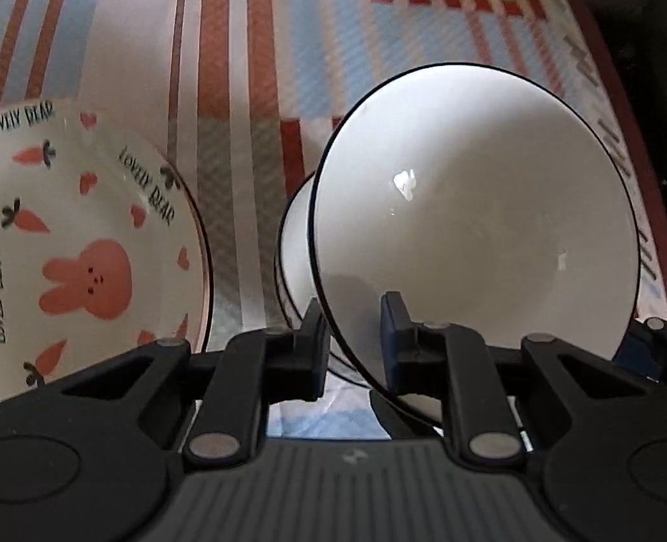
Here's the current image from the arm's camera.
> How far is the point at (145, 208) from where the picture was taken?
It's roughly 0.249 metres from the lens.
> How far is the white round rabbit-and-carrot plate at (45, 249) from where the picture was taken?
It's roughly 0.254 metres from the lens.
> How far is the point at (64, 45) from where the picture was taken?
It's roughly 0.292 metres from the lens.
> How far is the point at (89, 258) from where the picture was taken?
It's roughly 0.258 metres from the lens.
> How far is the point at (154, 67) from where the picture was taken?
It's roughly 0.305 metres from the lens.
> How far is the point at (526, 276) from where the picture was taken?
It's roughly 0.187 metres from the lens.
